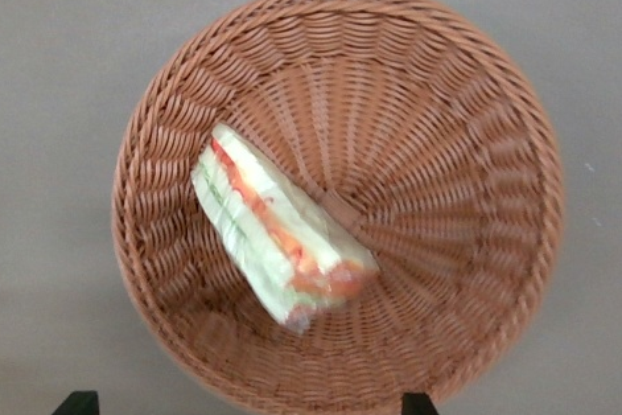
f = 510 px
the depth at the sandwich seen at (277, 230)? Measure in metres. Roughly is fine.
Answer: 0.28 metres, roughly.
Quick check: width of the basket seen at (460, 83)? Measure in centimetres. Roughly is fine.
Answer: Close to 29 centimetres.
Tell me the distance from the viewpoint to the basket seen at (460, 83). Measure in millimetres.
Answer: Around 333 millimetres.
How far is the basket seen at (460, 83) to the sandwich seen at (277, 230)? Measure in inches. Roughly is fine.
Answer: Just about 6 inches.
